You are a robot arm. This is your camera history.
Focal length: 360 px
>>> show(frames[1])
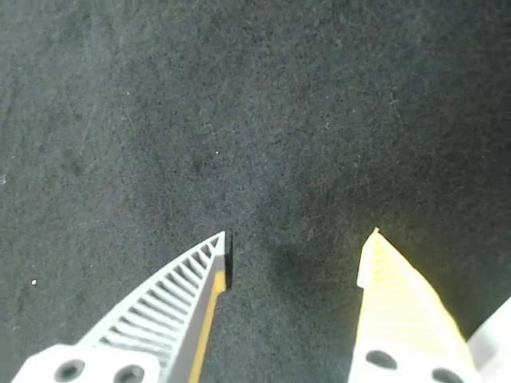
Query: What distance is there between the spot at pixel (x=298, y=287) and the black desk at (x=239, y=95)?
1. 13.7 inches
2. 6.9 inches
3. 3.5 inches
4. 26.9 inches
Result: 3.
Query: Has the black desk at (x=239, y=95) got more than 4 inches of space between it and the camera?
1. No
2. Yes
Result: 2.
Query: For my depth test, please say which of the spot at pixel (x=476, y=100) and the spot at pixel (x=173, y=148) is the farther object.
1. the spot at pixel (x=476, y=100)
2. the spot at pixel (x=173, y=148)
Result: 2.
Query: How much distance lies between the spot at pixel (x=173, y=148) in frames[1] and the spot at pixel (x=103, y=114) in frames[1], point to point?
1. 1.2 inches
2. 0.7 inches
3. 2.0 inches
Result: 3.
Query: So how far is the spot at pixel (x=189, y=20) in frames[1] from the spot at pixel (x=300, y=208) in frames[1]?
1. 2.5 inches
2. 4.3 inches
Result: 2.
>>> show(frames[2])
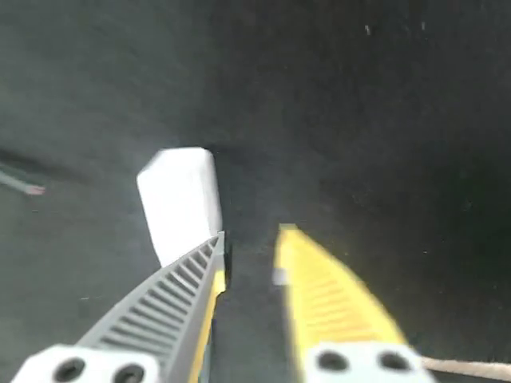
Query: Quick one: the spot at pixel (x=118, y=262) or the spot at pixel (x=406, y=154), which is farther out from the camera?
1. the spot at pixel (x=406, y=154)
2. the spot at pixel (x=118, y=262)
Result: 2.
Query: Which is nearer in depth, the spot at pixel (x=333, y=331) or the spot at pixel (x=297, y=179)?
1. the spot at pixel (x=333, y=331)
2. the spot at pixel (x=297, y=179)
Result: 1.
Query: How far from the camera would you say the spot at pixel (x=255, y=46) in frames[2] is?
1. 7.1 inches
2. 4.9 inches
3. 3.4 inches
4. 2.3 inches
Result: 1.
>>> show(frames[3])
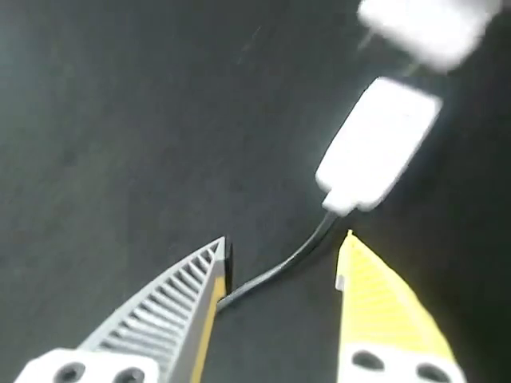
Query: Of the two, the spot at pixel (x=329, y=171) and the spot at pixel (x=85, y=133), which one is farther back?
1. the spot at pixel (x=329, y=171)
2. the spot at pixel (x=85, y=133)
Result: 2.
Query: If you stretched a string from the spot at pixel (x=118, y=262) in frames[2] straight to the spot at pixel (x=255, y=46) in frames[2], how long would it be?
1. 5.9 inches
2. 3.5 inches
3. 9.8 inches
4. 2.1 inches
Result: 1.
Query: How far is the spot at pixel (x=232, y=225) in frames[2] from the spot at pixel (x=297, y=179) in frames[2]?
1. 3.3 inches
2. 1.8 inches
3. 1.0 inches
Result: 2.
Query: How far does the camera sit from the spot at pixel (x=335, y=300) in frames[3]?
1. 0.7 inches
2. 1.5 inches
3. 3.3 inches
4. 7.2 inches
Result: 4.
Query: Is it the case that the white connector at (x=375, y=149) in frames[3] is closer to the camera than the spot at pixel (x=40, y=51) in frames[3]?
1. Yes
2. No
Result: 1.
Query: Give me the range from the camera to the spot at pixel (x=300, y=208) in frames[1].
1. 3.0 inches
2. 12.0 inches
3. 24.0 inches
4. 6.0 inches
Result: 4.
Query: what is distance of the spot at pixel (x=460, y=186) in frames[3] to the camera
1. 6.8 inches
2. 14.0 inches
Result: 1.
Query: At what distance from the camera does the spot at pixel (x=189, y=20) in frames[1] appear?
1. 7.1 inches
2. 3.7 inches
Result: 1.
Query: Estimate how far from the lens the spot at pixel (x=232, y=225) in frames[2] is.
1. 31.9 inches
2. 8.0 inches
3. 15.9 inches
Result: 2.
